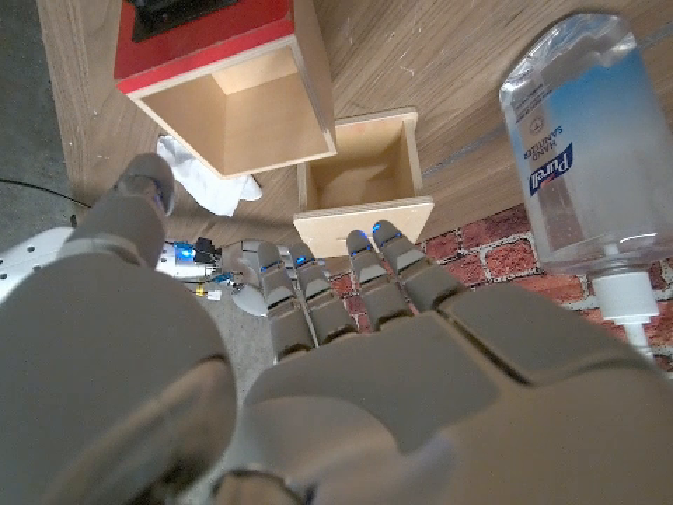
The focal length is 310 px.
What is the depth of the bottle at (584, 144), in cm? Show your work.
Actual size: about 22.6 cm
Edges: (542, 36), (651, 314)
Size in pixels = sqrt((651 - 542)^2 + (314 - 36)^2) = 299 px
Depth = focal length * actual size / size in pixels = 310 * 22.6 / 299 = 23.4 cm
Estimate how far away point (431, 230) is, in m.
0.71
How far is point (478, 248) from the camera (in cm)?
66.5
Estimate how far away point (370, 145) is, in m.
0.39
